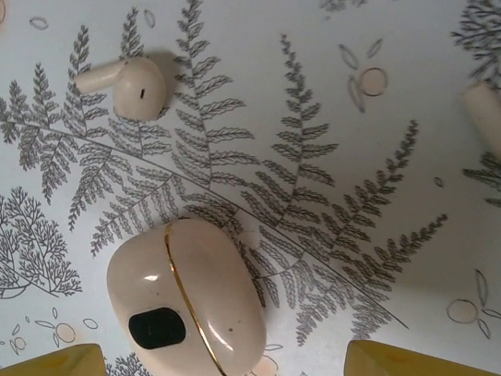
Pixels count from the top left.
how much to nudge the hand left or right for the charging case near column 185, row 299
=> left 0.011 m
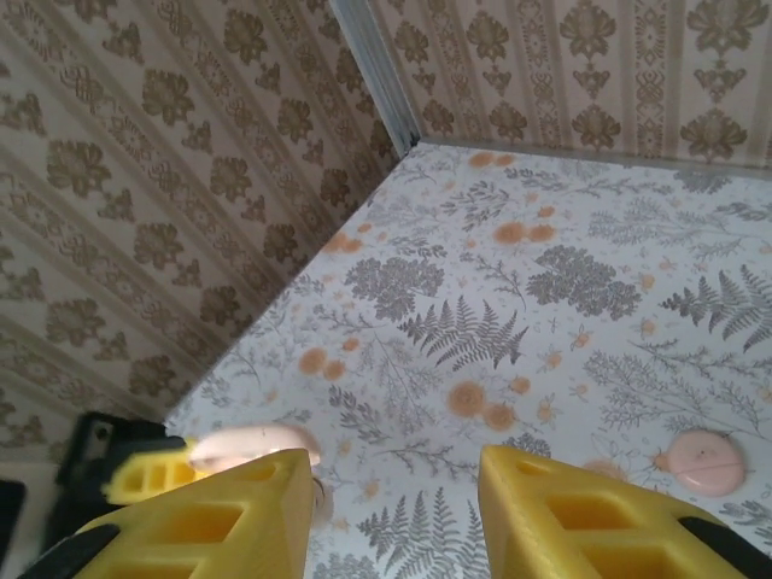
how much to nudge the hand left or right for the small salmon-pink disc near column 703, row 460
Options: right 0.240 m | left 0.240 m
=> right 0.240 m
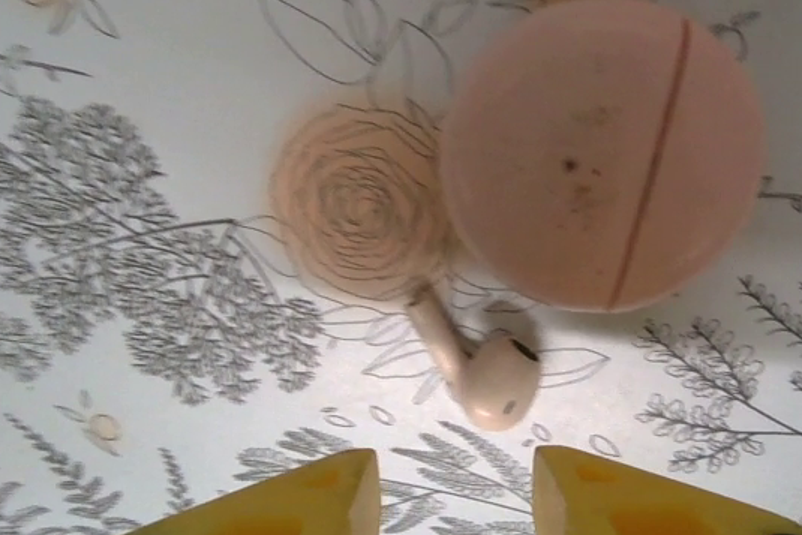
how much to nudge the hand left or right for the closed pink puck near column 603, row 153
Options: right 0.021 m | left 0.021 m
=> right 0.021 m
